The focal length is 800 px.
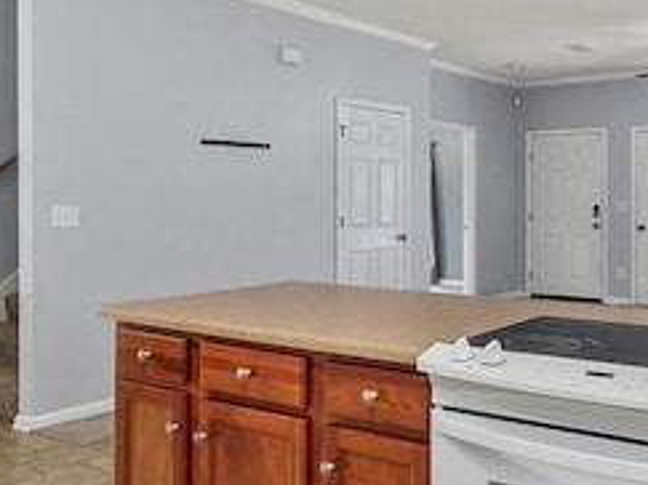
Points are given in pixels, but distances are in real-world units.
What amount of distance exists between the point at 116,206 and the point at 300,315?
2.72m

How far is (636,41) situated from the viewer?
22.4 ft

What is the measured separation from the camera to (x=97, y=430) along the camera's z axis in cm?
442

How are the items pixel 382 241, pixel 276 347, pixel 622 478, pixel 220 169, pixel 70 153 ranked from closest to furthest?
pixel 622 478 → pixel 276 347 → pixel 70 153 → pixel 220 169 → pixel 382 241

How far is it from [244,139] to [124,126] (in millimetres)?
979

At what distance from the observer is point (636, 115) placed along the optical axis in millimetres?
8751

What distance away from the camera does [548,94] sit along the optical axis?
31.0 feet

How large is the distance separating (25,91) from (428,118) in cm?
393

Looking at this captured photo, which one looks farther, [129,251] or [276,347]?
[129,251]

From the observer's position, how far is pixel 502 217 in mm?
9409

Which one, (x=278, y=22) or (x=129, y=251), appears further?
(x=278, y=22)

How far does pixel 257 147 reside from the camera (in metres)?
5.62

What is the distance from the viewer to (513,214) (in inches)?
378

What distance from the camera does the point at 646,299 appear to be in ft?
28.8

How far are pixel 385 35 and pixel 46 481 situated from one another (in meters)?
4.47

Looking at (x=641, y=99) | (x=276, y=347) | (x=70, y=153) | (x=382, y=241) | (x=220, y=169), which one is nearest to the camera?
(x=276, y=347)

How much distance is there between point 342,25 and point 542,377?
512 cm

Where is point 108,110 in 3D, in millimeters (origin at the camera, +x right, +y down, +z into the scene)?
(-1219, -773, 4681)

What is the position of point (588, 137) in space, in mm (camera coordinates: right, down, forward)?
(3142, -1260, 9141)

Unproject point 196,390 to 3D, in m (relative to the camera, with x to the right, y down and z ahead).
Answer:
(-0.35, 0.41, 2.34)

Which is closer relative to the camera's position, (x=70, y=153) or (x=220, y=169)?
(x=70, y=153)

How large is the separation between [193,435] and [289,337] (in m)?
0.51

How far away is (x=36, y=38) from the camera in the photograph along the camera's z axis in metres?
4.33
